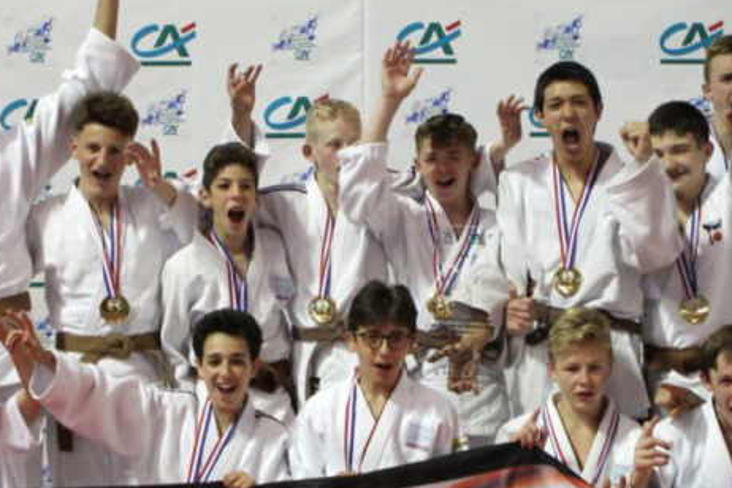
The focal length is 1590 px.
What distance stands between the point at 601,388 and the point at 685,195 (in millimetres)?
867

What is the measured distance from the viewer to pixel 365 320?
189 inches

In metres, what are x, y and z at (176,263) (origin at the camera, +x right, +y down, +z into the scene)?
(-0.63, 0.07, 5.28)

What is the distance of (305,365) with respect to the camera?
538 cm

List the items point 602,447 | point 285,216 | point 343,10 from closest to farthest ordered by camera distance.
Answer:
point 602,447 → point 285,216 → point 343,10

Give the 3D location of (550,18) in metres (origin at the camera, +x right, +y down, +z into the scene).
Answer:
(0.74, -0.91, 6.54)

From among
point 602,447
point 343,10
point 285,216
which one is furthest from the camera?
point 343,10

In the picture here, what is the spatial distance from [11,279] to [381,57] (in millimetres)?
2020

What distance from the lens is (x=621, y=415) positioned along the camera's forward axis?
4836mm

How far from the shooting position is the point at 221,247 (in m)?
5.35

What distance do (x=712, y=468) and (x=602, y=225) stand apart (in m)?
0.93

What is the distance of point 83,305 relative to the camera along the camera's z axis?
17.1 feet

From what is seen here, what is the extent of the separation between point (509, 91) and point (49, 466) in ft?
8.24

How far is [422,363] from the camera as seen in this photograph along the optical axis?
5.39 meters

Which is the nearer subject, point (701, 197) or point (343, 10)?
point (701, 197)

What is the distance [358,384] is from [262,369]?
48 cm

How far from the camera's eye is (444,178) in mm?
5426

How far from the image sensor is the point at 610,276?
5133mm

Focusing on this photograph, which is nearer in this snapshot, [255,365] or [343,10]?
[255,365]

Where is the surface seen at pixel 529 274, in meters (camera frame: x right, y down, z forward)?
(0.54, 0.10, 5.33)

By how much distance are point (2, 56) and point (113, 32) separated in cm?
122

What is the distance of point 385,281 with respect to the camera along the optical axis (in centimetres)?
554
